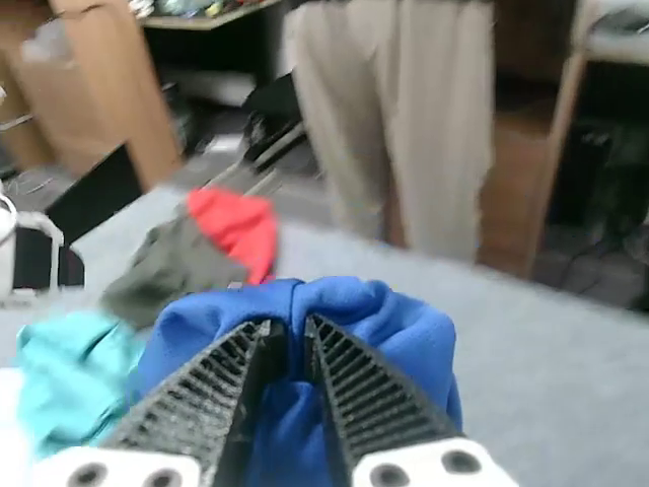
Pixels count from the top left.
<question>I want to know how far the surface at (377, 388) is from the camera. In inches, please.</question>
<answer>3.8 inches</answer>
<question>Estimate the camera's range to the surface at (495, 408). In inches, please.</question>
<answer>16.2 inches</answer>
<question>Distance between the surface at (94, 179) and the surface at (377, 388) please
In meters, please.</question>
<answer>1.340 meters</answer>
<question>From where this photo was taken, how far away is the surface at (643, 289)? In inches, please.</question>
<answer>47.1 inches</answer>
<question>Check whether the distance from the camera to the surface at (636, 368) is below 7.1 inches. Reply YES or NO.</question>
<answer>NO</answer>
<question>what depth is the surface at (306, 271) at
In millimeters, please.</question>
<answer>580 millimeters</answer>
